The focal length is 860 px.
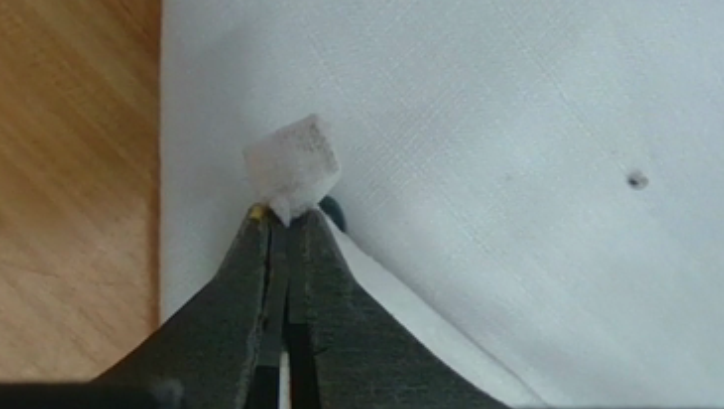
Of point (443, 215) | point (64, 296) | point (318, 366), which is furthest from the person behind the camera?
point (443, 215)

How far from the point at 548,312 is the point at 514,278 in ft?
0.05

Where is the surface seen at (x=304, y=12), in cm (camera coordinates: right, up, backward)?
(-1.2, 3.8, -16.7)

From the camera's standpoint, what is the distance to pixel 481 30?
187 millimetres

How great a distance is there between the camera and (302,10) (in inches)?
6.54

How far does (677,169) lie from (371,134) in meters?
0.09

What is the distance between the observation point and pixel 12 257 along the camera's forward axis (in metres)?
0.16

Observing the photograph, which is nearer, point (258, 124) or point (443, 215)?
point (258, 124)

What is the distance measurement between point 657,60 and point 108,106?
13.4cm

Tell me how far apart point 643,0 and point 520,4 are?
0.04m

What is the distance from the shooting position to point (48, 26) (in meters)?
0.14

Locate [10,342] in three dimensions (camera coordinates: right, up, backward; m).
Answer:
(-0.068, -0.027, -0.164)

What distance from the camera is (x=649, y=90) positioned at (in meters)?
0.21

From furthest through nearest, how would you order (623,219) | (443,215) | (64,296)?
(623,219)
(443,215)
(64,296)

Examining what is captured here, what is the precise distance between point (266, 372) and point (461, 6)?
0.397 feet

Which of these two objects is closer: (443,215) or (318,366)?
(318,366)

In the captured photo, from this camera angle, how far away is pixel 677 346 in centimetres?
25.5

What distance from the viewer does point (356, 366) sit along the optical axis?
0.271ft

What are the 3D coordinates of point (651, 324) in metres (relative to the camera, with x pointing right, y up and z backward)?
(0.079, -0.032, -0.246)

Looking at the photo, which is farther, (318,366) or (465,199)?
(465,199)

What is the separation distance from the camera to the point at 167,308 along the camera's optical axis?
17.5 centimetres

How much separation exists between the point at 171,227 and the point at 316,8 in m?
0.05

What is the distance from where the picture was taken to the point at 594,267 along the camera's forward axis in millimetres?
228
